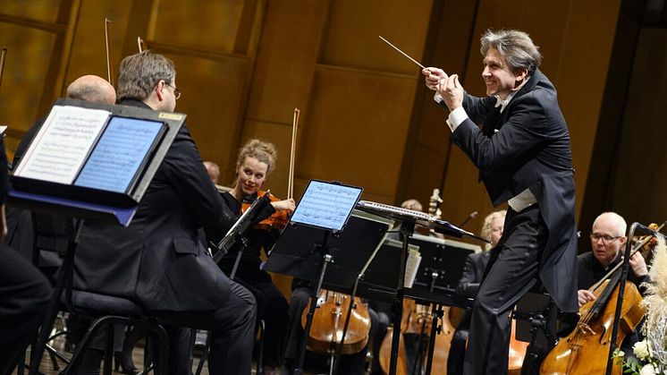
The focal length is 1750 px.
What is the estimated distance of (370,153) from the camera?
13.4 m

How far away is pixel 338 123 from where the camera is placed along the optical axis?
531 inches

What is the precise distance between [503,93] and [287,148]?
677 centimetres

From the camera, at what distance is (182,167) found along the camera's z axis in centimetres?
540

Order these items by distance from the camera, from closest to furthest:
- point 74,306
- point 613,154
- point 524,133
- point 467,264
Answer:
point 74,306, point 524,133, point 467,264, point 613,154

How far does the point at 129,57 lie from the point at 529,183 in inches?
58.9

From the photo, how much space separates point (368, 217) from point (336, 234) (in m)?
0.86

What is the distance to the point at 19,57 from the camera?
13391 mm

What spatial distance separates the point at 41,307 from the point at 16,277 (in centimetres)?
17

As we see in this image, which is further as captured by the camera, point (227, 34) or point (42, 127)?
point (227, 34)

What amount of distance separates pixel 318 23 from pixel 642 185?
3.83 m

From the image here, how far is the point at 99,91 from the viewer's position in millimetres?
6703

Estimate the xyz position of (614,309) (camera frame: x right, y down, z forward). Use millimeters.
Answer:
(1235, 534, 7699)

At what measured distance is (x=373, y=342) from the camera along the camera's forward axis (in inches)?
459

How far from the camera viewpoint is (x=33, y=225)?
20.0 ft

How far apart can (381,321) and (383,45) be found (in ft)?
9.61

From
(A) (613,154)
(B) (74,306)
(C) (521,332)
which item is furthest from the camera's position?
(A) (613,154)

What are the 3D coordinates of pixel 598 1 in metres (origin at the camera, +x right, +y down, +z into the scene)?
(2.16, -1.52, 14.31)

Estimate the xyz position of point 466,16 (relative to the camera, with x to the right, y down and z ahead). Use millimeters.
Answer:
(1106, -1423, 14602)

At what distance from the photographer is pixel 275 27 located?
13477mm

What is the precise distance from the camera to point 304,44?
13414 millimetres

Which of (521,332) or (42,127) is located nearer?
(42,127)

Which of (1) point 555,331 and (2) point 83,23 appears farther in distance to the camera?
(2) point 83,23
